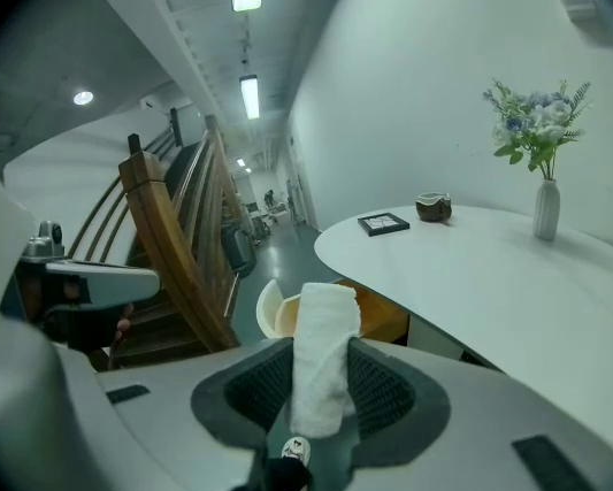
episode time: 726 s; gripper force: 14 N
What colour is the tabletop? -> White
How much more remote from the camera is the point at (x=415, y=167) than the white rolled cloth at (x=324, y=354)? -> 60 cm.
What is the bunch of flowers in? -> A white vase
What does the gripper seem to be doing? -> It seems to be holding a rolled white cloth beside a white table.
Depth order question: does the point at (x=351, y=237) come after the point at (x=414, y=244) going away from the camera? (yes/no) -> Yes.
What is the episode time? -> The episode time is 726 s.
